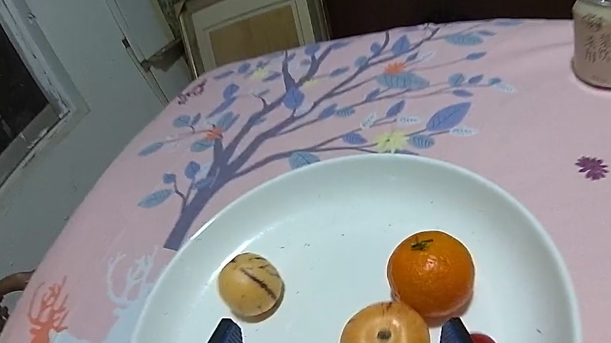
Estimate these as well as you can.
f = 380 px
Question: If the orange near 432,271 were shoved sideways into the purple tree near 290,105, which side of the orange near 432,271 would take the hit, left or right, as the camera sees it?
Answer: left

Question: Suppose a half-photo thumbnail must exclude the orange near 432,271. Which half, right or left, should it show?
Answer: left

Question: Setting something down next to the purple tree but not between the larger yellow-orange fruit near 387,341 and the purple tree, which side of the purple tree should it go, right or left?
Answer: left

